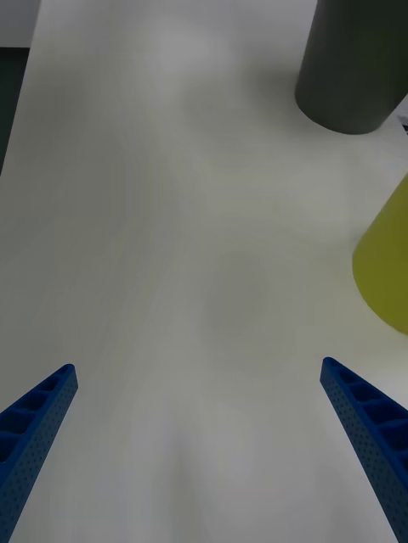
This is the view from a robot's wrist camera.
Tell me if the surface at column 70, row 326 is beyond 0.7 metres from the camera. nope
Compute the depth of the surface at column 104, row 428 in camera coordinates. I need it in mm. 289 millimetres
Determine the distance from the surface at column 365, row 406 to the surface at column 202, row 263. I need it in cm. 26.7 centimetres
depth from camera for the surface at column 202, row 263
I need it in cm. 38.6 centimetres
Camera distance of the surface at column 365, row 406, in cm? 13.5 centimetres
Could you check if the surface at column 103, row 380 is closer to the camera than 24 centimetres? nope
